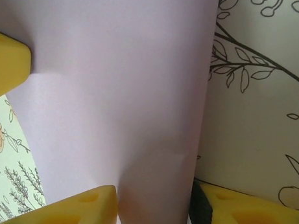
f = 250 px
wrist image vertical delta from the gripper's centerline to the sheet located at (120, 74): Up: 1.7in.
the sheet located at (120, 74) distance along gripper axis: 0.4in.
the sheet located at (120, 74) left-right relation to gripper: Left.
